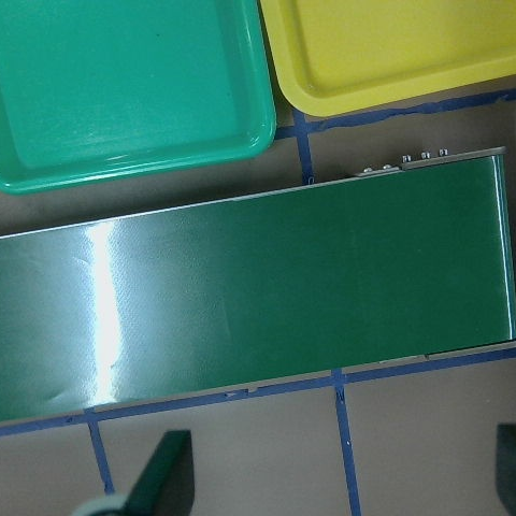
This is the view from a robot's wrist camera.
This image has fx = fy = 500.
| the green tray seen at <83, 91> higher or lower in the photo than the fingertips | higher |
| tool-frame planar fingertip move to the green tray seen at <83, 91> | 20.3 centimetres to the left and 17.0 centimetres up |
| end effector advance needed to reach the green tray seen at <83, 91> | 28.8 centimetres |
